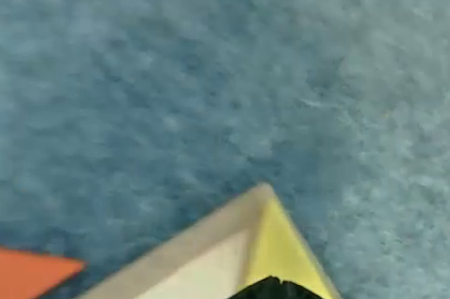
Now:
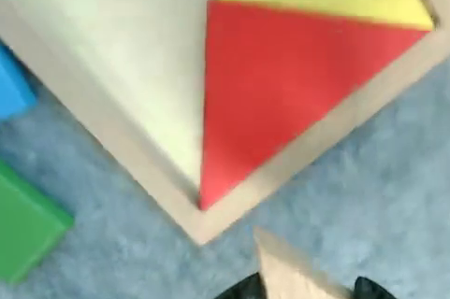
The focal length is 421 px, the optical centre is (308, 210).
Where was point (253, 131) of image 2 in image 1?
out of view
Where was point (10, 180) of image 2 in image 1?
out of view
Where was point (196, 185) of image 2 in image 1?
out of view
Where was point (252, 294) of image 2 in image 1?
on the gripper
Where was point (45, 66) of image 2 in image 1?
out of view
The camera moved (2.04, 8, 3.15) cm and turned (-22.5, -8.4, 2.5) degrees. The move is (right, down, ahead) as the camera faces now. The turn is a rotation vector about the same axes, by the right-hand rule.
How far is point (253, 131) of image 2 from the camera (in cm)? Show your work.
Same point in image 1: out of view, so can't triangulate
Depth by eye ≈ 13.9 cm
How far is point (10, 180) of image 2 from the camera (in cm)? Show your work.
Same point in image 1: out of view, so can't triangulate
Depth by eye ≈ 14.6 cm
